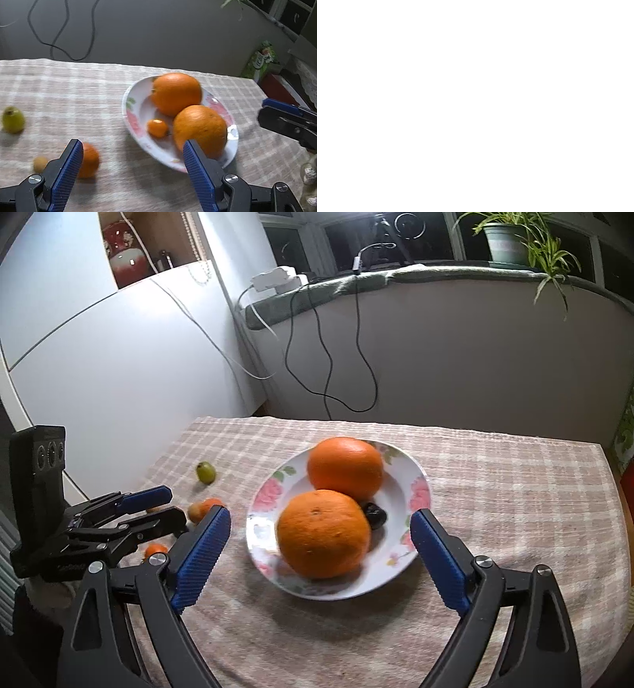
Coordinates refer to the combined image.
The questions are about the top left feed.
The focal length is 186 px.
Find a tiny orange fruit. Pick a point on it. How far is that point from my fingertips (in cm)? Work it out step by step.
Where the fingertips would meet: pixel (133, 142), depth ≈ 13.1 cm
Tiny orange fruit: pixel (157, 127), depth ≈ 23.7 cm
Ahead = object depth - fingertip depth = 23.7 - 13.1 = 10.6 cm
Right of the fingertips ≈ 3.1 cm
Down from the fingertips ≈ 1.0 cm
Straight-line distance = √(ahead² + right² + down²) = √(10.6² + 3.1² + 1.0²) = 11.1 cm
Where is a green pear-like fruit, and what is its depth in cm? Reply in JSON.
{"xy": [13, 120], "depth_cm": 19.1}
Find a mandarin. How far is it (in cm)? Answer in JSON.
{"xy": [90, 160], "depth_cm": 17.2}
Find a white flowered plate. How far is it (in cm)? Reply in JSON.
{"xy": [135, 122], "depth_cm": 23.1}
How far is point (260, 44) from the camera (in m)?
0.79
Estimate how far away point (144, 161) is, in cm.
22.0
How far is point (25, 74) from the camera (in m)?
0.28
